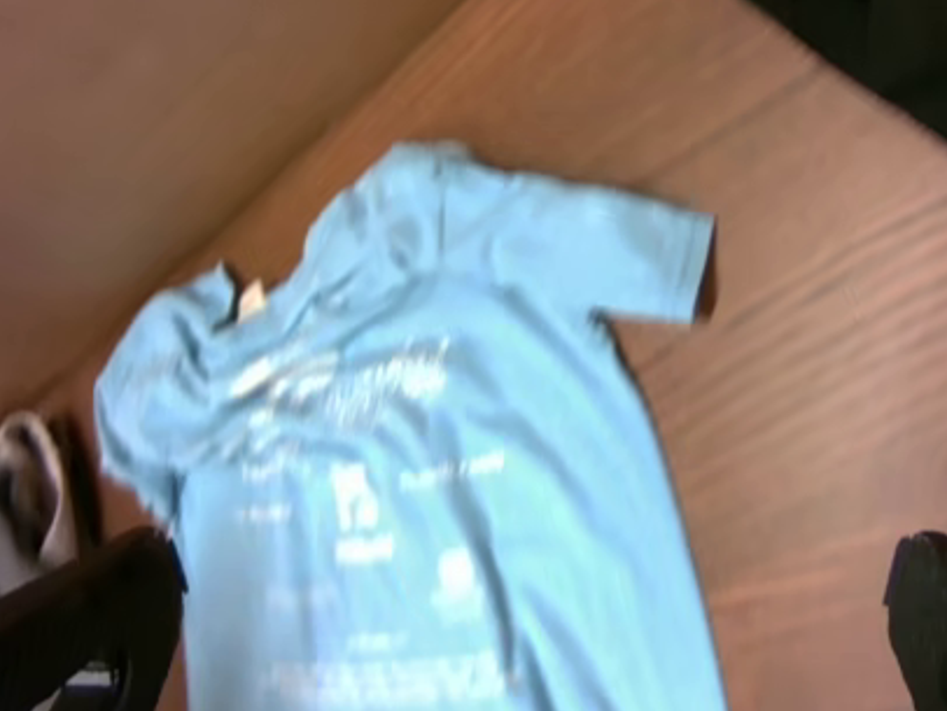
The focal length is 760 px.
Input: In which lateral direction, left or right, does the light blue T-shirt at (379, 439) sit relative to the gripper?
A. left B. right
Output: A
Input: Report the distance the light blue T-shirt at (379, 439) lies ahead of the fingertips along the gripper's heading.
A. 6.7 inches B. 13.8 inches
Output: B
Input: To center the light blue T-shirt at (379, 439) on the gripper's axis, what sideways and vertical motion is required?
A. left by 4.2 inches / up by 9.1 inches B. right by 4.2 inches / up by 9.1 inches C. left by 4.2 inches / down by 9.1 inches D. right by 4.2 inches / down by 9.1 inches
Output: C
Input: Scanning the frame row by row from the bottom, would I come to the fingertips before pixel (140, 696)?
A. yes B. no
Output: B
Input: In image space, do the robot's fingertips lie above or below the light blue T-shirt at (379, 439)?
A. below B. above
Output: A
